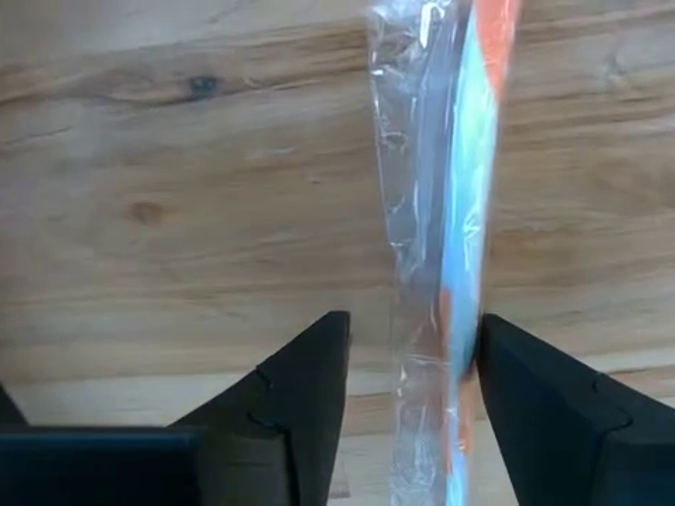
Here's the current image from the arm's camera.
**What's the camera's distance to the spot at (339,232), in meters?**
0.091 m

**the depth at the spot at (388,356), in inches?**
4.2 in

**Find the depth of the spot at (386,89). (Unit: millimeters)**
76 mm

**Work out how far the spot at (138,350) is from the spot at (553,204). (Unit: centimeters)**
9.9 cm

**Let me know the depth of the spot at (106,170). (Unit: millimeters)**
88 mm

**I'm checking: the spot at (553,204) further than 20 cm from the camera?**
No

